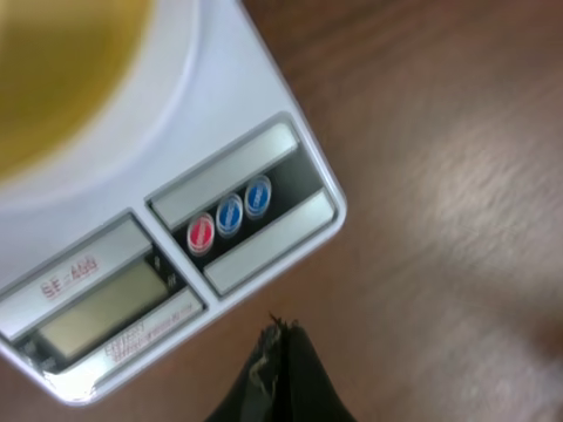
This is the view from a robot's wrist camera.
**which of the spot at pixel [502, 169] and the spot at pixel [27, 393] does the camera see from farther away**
spot at pixel [502, 169]

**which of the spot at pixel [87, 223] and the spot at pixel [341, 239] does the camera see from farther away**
spot at pixel [341, 239]

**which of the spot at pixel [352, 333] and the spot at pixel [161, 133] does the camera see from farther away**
spot at pixel [352, 333]

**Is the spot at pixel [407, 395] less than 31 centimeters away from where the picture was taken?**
yes

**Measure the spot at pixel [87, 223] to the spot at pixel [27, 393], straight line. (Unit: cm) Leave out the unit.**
9.2

